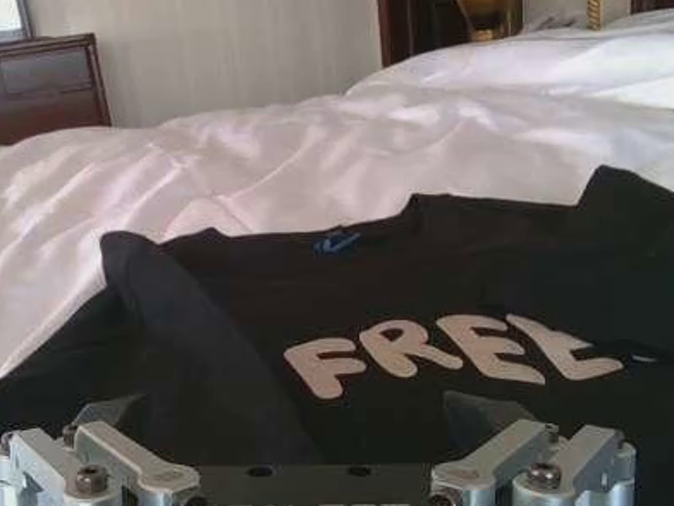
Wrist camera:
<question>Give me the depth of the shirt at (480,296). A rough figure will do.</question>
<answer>Its depth is about 37 centimetres.</answer>
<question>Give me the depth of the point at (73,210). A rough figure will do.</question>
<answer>Its depth is about 66 centimetres.</answer>
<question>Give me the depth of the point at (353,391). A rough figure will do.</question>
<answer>Its depth is about 29 centimetres.</answer>
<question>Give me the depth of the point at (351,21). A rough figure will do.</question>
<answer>Its depth is about 372 centimetres.</answer>
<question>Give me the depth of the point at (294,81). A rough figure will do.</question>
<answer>Its depth is about 367 centimetres.</answer>
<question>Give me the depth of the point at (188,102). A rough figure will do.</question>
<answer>Its depth is about 346 centimetres.</answer>
